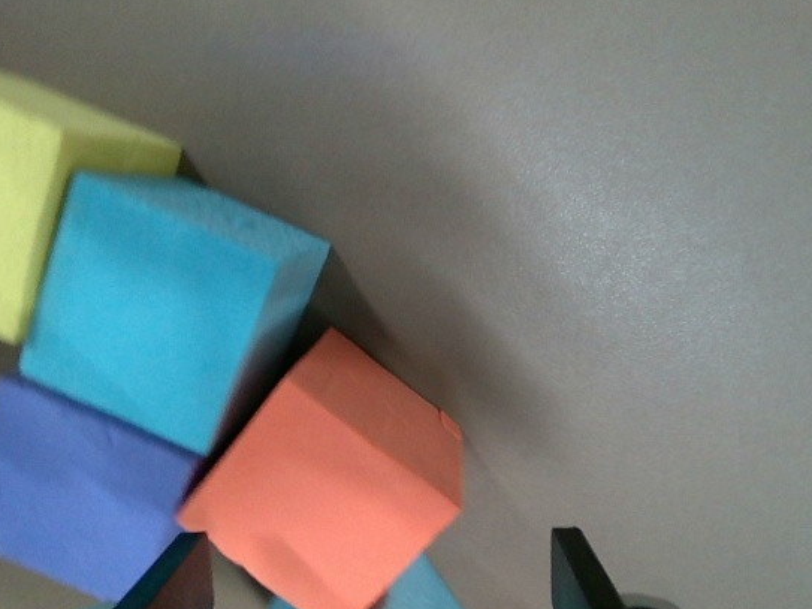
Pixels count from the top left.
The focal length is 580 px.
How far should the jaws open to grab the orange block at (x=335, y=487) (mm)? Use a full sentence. The real-world width of the orange block at (x=335, y=487) is close to 62 millimeters.
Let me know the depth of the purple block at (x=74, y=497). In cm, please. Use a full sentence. Measured from the camera, the purple block at (x=74, y=497) is 17.1 centimeters away.
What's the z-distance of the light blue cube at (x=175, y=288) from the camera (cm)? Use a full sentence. Along the camera's viewing axis, the light blue cube at (x=175, y=288) is 15.4 centimeters out.
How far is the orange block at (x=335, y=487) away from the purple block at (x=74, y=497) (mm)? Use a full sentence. The purple block at (x=74, y=497) lies at a distance from the orange block at (x=335, y=487) of about 80 millimeters.
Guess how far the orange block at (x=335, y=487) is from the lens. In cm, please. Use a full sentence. In this image, the depth of the orange block at (x=335, y=487) is roughly 16.3 centimeters.
